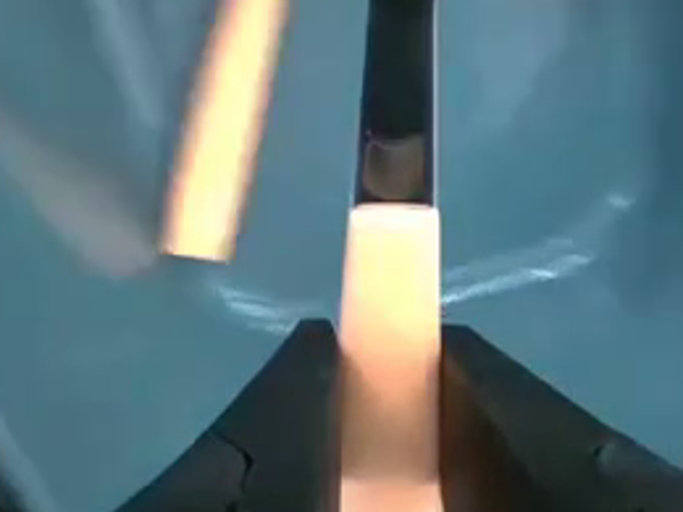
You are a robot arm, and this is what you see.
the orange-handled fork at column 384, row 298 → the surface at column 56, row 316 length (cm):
10.7
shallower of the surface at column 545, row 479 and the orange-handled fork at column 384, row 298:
surface at column 545, row 479
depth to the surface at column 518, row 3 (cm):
24.0
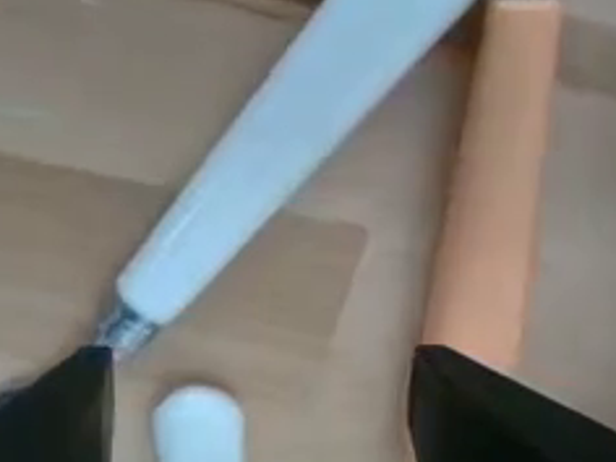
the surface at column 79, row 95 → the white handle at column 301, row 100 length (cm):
3.6
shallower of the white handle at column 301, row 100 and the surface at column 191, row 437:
white handle at column 301, row 100
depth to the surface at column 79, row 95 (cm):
13.7
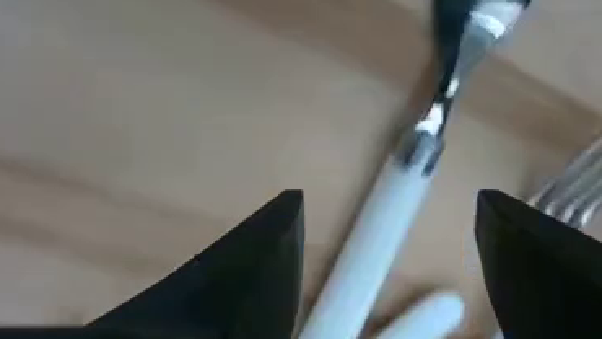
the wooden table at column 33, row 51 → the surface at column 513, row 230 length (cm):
11.0
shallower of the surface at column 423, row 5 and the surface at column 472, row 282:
surface at column 423, row 5
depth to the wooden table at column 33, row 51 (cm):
12.4
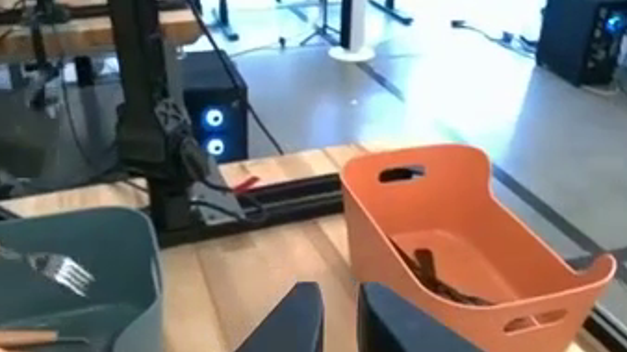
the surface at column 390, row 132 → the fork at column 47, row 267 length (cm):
265.3
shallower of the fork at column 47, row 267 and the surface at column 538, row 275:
fork at column 47, row 267
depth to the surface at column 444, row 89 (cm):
359.5
